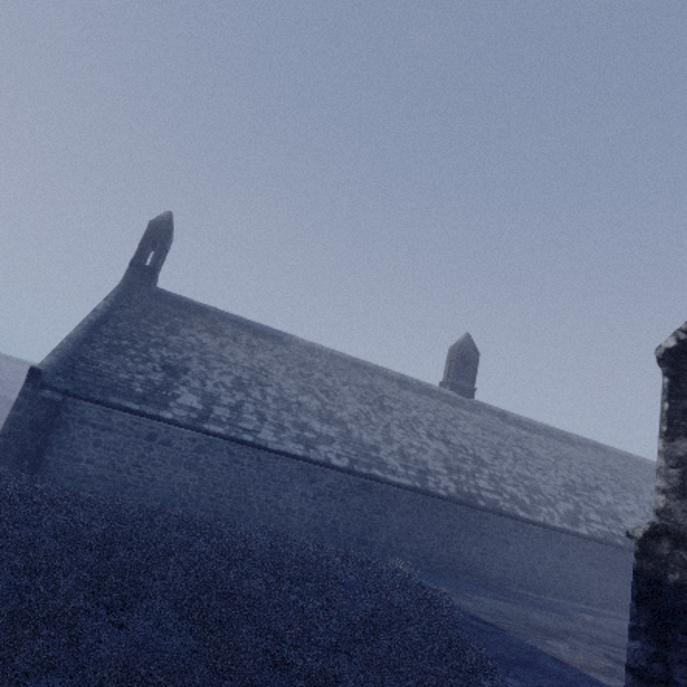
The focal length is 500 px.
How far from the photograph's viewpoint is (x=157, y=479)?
17.8 meters

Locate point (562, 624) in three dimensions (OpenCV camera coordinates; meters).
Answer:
(6.38, 8.09, 14.85)

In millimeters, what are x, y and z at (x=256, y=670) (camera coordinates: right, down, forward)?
(-767, 2901, 4693)

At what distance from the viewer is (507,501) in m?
22.8

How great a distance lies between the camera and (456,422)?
27316 millimetres

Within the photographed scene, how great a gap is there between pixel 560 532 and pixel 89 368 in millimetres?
21160

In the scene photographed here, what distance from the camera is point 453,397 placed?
29.6m

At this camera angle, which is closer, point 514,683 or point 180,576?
point 180,576

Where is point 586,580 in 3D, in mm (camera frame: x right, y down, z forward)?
(11088, 10675, 23019)

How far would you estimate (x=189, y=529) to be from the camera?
11.5m

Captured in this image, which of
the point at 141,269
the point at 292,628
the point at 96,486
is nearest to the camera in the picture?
the point at 292,628

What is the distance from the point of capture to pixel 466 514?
21579 mm

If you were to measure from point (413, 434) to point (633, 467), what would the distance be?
17.9m

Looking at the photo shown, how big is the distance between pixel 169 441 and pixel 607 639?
1482 cm

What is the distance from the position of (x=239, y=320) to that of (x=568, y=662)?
20.4m

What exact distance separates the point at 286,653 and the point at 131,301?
67.8ft

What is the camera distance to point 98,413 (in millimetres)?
17560

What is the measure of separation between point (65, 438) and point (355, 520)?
10795mm

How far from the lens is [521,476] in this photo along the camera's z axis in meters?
25.3

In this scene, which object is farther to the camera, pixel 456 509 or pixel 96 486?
pixel 456 509

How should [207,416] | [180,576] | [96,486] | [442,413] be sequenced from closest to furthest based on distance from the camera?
[180,576]
[96,486]
[207,416]
[442,413]

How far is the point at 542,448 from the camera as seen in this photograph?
95.5 feet

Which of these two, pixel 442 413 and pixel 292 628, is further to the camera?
pixel 442 413
